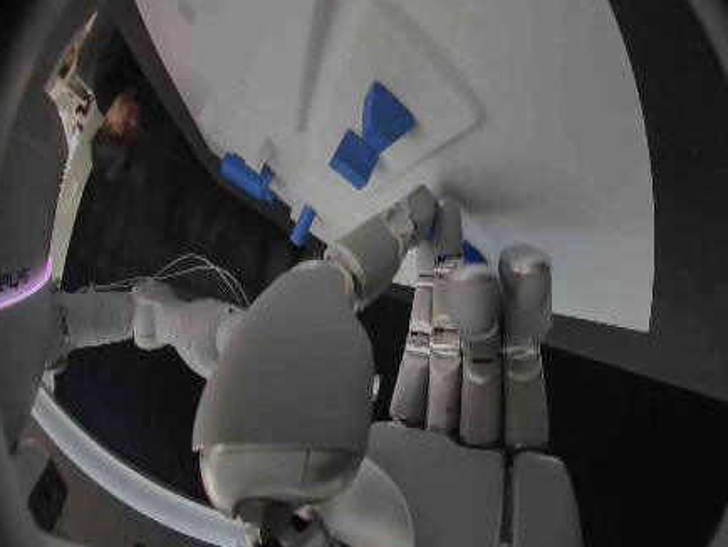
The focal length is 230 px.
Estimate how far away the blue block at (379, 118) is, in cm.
8.0
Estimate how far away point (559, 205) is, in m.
0.083
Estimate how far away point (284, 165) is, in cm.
20.1
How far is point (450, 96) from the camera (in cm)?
6.6
